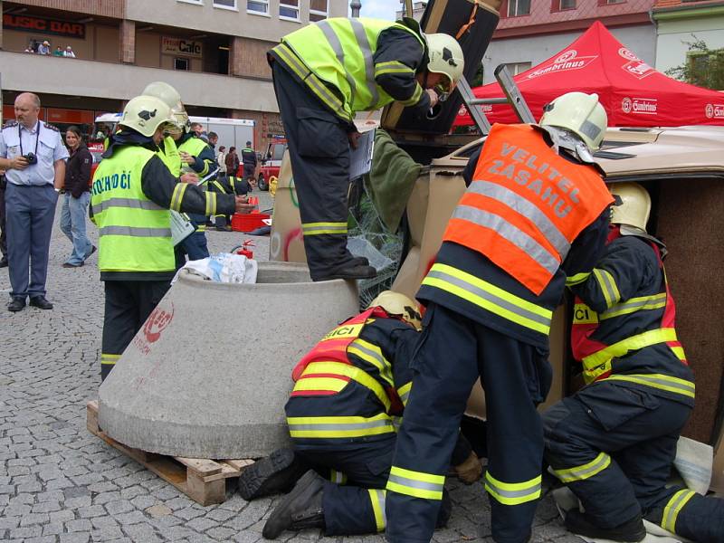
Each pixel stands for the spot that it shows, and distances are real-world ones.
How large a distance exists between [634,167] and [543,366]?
0.99 m

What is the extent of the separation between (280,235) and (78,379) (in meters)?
1.56

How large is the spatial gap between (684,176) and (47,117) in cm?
3016

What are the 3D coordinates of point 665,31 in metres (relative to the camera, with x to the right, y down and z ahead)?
(9.39, -7.43, 24.00)

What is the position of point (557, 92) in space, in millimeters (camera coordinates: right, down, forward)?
(2165, -1975, 8578)

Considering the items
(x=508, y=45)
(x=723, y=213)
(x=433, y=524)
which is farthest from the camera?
(x=508, y=45)

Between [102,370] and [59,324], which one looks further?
[59,324]

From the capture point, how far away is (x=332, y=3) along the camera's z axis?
3553cm

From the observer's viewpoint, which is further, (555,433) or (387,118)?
(387,118)

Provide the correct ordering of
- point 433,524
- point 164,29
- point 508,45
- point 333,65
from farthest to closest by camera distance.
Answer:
1. point 164,29
2. point 508,45
3. point 333,65
4. point 433,524

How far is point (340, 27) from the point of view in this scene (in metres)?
4.02

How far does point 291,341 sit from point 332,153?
40.3 inches

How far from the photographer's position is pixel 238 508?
310 cm

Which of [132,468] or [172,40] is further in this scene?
[172,40]

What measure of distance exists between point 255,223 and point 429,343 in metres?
10.3

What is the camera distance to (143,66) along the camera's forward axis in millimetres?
32250

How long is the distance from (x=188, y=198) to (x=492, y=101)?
179cm

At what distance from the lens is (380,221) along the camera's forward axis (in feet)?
15.6

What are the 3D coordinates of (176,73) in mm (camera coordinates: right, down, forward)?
(-7491, -7965, 31266)

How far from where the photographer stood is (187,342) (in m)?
3.39

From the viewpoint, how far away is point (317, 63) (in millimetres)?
3875

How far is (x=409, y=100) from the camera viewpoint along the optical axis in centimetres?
396

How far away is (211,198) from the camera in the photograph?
4145 millimetres
